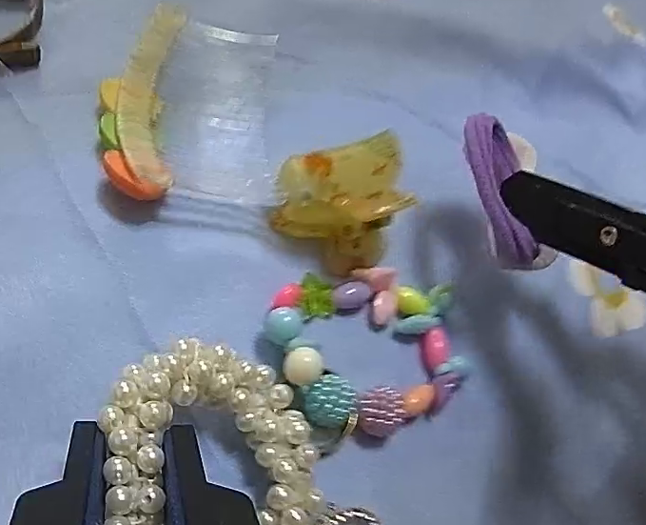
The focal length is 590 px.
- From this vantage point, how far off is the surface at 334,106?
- approx. 21.4 cm
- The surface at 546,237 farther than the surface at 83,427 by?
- approx. 5.7 cm
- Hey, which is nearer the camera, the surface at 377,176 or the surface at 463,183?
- the surface at 377,176
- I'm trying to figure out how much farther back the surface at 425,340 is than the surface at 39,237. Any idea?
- approx. 3.2 cm
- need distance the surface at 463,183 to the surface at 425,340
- approx. 7.2 cm
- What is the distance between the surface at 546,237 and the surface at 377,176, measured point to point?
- approx. 5.4 cm
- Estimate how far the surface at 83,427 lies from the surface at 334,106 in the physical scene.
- approx. 14.9 cm
